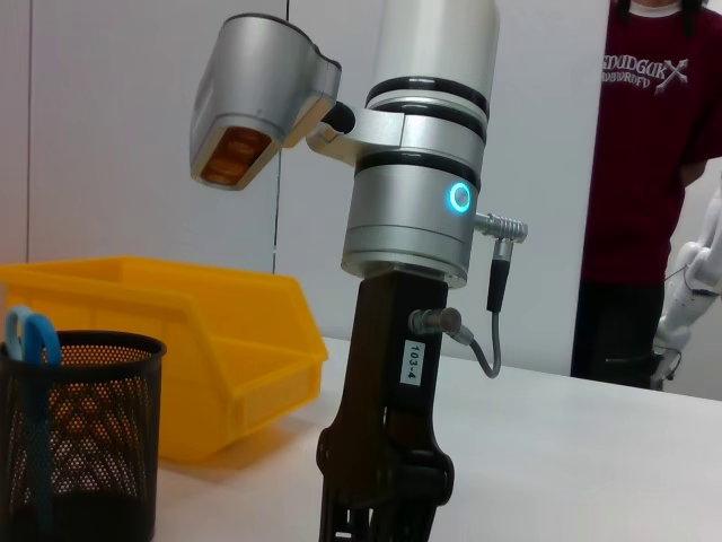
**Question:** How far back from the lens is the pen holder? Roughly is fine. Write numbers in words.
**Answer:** Three hundred thirty-two millimetres

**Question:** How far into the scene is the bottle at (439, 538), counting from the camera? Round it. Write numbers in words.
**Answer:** Not visible

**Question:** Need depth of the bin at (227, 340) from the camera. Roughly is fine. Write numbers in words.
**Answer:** Five hundred eighty-nine millimetres

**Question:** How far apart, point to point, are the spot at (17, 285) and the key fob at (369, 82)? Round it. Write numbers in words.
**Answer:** Not visible

